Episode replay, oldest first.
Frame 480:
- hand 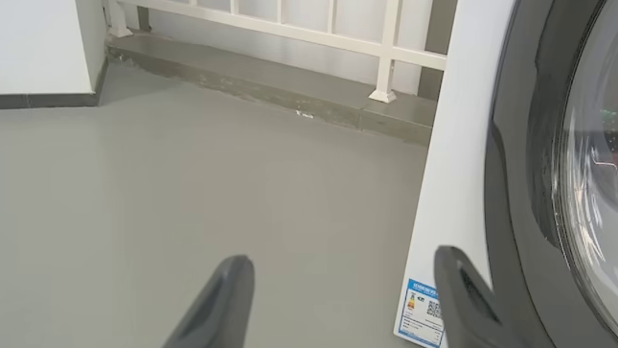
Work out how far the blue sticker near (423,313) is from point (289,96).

875 mm

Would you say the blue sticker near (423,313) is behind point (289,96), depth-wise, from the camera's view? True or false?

false

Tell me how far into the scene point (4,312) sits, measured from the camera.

713 mm

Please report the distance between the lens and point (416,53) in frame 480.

1215 mm

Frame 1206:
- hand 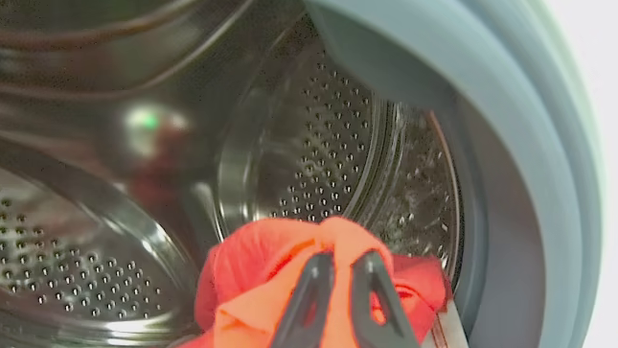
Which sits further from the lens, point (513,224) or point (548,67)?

point (513,224)

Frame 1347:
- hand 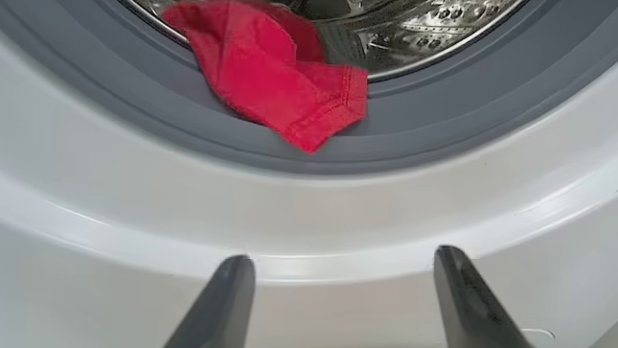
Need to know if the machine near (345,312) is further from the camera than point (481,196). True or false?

true

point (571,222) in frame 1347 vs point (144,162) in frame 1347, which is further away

point (571,222) in frame 1347

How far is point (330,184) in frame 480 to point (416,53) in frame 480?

433 mm

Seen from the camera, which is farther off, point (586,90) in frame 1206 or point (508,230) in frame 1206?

point (508,230) in frame 1206

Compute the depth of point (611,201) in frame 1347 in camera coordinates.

272 mm

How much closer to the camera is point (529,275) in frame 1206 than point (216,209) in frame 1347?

115 mm

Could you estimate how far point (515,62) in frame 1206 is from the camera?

108 mm

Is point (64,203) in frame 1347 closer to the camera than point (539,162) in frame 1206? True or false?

false

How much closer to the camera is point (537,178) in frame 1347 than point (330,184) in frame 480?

801 mm

